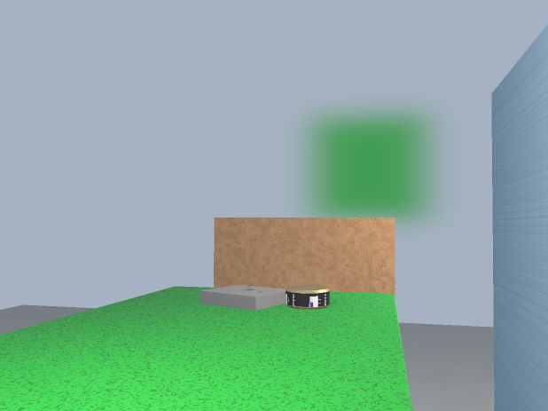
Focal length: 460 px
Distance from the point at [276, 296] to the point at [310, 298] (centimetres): 8cm
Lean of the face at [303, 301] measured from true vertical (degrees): 0°
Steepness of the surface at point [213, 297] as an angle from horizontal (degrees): 90°
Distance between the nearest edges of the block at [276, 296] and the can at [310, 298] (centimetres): 1cm
